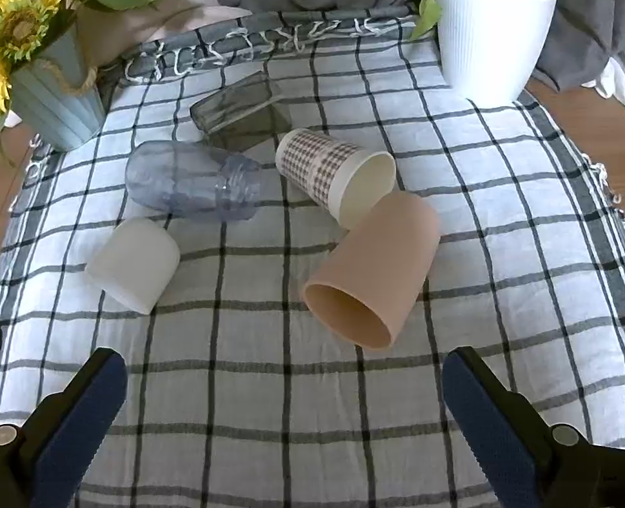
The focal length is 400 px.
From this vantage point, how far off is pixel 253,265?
About 34.6 centimeters.
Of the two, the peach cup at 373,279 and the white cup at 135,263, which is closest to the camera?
The peach cup.
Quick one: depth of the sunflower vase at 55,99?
About 39.1 centimeters.
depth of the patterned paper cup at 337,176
About 30.8 centimeters.
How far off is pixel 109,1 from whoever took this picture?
About 35.8 centimeters.
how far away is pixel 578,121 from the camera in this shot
About 40.6 centimeters.
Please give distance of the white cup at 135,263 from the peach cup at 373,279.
About 18.5 centimeters.
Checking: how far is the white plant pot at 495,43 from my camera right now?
About 34.5 centimeters.
